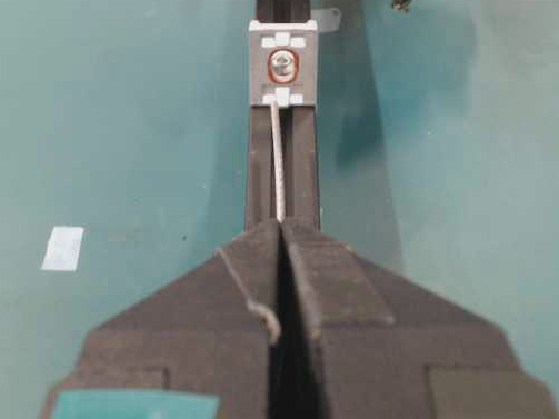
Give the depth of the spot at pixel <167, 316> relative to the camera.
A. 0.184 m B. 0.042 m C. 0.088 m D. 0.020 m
C.
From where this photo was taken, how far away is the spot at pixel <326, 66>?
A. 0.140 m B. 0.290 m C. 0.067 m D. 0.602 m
B.
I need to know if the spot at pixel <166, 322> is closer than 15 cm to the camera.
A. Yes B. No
A.
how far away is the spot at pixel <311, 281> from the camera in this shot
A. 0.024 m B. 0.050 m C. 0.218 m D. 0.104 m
D.
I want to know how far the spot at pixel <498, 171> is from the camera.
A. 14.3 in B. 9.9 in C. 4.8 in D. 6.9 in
B.
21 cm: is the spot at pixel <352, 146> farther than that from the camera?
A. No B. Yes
B.
